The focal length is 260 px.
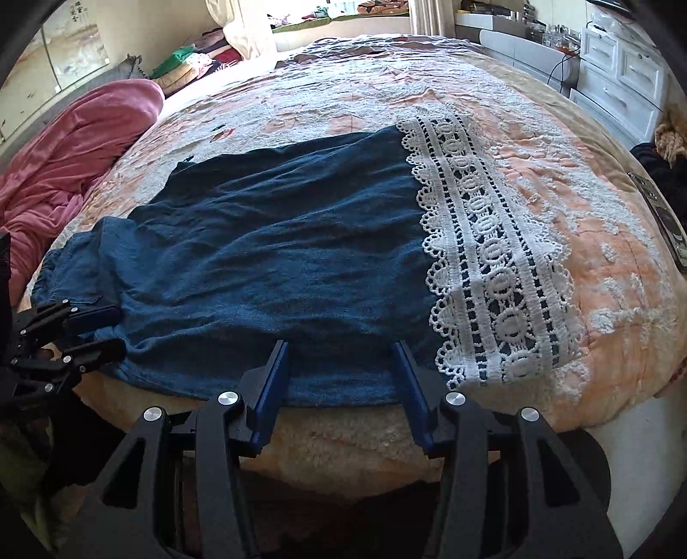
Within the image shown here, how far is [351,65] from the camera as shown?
1.616 ft

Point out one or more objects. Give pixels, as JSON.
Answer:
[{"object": "peach fleece-covered bed", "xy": [601, 266]}]

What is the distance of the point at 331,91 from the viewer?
14.20 inches

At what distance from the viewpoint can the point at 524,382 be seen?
0.095 m

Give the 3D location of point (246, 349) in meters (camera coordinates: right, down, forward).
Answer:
(-0.046, 0.032, 0.119)

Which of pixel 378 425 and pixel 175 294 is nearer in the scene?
pixel 378 425

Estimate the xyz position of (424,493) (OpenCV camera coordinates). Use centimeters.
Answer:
(4.0, 10.2, 9.3)

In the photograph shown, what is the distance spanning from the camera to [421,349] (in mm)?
108

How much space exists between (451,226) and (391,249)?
0.115ft

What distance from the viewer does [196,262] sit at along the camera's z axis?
15.6 centimetres

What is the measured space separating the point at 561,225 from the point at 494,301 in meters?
0.097

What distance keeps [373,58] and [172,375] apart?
0.796m

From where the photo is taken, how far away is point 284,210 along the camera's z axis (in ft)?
0.539

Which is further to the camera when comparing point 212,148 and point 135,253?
point 212,148

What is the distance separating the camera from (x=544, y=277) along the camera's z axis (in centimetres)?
8.9

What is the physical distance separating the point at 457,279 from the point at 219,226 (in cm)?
15.4

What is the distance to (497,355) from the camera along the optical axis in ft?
0.301

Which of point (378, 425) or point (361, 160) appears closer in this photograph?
point (378, 425)
